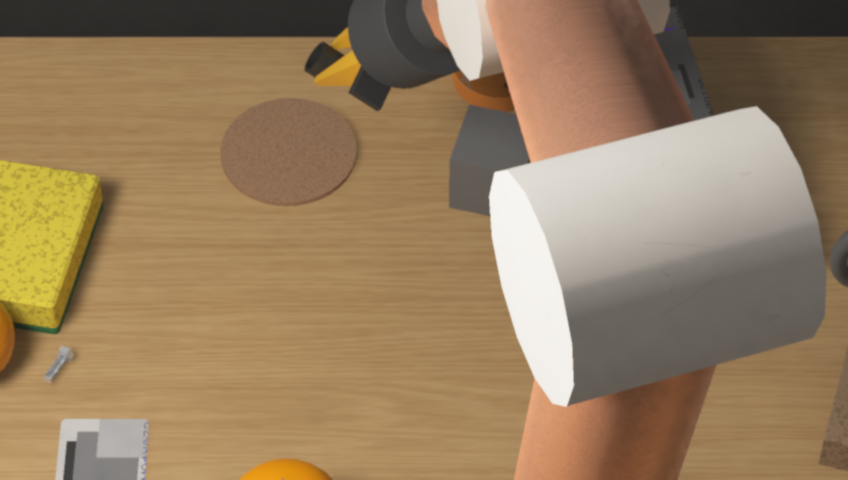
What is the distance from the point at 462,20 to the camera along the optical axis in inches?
53.16

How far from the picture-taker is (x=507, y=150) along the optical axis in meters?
1.696

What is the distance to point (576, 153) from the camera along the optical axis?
3.271 ft

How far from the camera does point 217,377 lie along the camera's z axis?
1646 mm

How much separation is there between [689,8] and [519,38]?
1.096 m

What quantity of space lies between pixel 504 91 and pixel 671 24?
12.2 centimetres

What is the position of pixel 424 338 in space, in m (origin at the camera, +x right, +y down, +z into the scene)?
(0.000, 0.062, 1.665)

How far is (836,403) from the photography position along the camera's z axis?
5.249 feet

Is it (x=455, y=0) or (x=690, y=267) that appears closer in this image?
(x=690, y=267)

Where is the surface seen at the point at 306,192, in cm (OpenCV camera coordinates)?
(-7.7, -3.1, 173.2)

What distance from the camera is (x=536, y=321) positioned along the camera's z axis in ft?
3.308

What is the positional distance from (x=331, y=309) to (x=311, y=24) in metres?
0.659

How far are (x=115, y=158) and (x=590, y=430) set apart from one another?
0.741 m

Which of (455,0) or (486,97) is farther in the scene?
(486,97)

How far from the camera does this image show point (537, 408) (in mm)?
1115

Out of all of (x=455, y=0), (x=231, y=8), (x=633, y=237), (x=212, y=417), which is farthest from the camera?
(x=231, y=8)

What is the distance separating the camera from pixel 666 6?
1346 millimetres
